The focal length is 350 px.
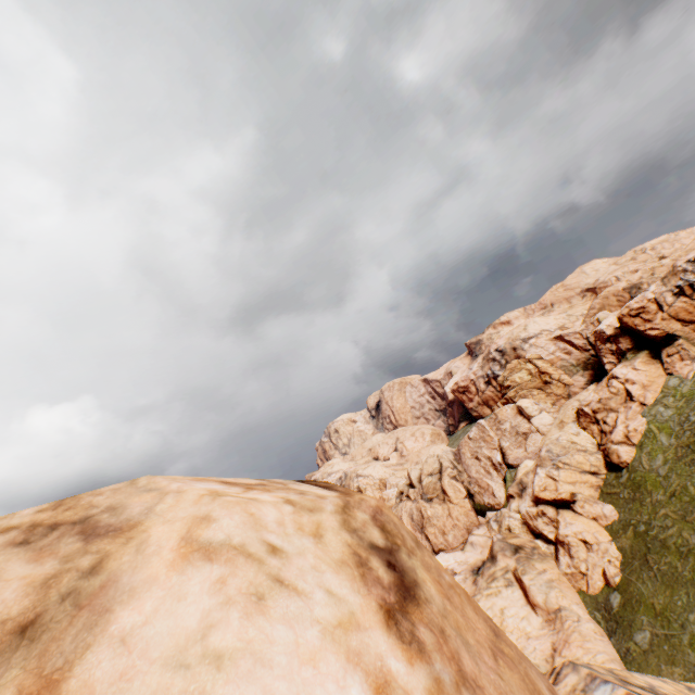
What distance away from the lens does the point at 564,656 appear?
64.0 feet

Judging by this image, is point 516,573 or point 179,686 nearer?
point 179,686

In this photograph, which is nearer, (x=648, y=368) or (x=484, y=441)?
(x=648, y=368)

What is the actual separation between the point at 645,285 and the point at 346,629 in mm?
43829

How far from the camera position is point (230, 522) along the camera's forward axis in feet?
5.86

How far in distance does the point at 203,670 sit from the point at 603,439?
36344 millimetres

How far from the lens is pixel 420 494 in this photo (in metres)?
39.2

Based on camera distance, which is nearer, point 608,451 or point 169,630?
point 169,630

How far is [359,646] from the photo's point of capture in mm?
1438

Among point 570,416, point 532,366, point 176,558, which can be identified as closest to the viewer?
point 176,558

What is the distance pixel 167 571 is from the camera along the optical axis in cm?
152

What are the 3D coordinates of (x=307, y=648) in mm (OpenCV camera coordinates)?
(-151, 1151, 1327)

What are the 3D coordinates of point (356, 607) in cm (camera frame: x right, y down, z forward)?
(4, 122, 163)

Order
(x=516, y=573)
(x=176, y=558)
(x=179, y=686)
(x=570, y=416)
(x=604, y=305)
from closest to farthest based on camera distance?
(x=179, y=686) < (x=176, y=558) < (x=516, y=573) < (x=570, y=416) < (x=604, y=305)

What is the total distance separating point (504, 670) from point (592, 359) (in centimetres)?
4327

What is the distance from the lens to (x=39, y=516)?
6.27 ft

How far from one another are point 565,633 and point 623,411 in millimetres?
17243

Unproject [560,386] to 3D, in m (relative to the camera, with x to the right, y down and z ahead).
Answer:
(23.79, 4.30, 38.75)

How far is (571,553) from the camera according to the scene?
24.9 m

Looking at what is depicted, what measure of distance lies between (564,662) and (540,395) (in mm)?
38053

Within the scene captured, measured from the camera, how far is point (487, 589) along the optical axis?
1015 inches

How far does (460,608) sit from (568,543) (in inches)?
1217

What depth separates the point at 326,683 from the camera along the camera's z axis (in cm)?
124
